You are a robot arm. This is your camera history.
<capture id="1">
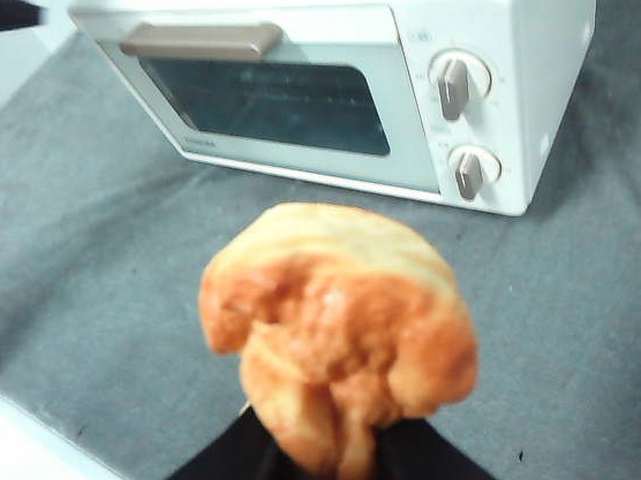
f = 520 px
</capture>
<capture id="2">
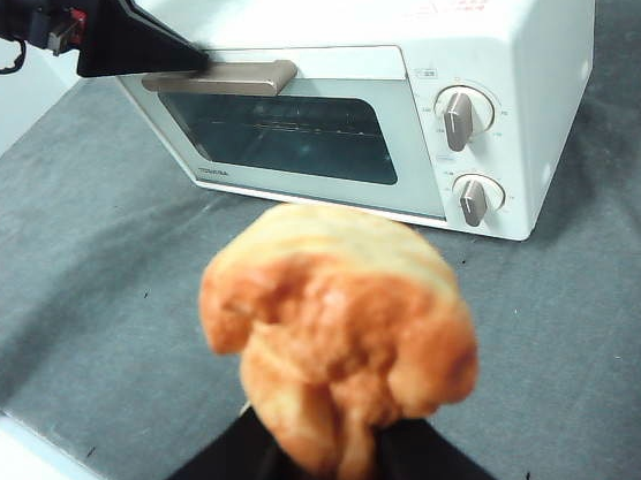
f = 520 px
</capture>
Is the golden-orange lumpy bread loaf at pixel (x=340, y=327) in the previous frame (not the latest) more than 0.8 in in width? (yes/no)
Yes

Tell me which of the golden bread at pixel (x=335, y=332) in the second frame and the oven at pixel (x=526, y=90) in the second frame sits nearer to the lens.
The golden bread is nearer.

